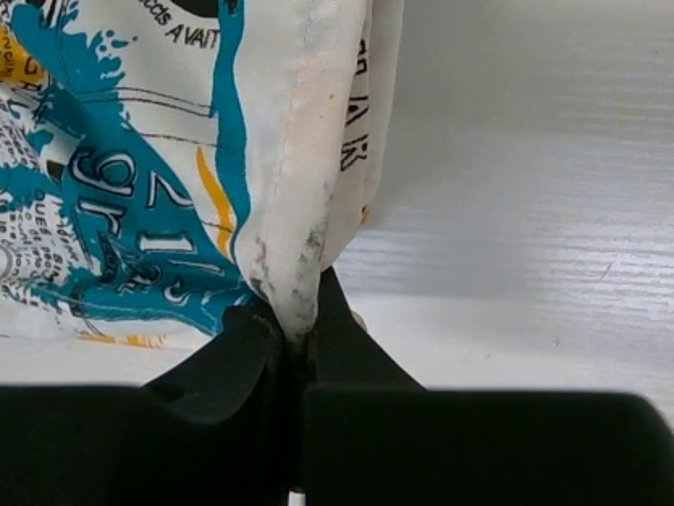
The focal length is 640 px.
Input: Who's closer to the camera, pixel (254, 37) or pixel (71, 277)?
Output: pixel (254, 37)
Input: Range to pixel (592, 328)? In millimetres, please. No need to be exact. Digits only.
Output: 204
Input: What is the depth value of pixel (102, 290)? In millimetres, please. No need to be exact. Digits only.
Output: 210
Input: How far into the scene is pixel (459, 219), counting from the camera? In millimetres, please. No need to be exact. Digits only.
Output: 197
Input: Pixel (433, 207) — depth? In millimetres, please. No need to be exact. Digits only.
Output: 197
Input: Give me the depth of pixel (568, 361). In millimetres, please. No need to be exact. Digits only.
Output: 211
